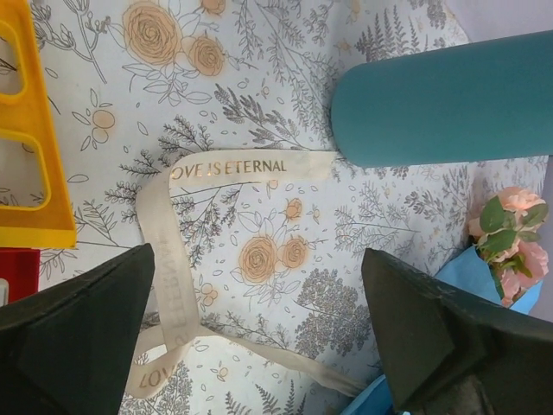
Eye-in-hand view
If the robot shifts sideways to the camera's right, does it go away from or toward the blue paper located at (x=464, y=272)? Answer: toward
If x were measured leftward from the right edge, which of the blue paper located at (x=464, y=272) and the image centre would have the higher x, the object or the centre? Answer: the centre
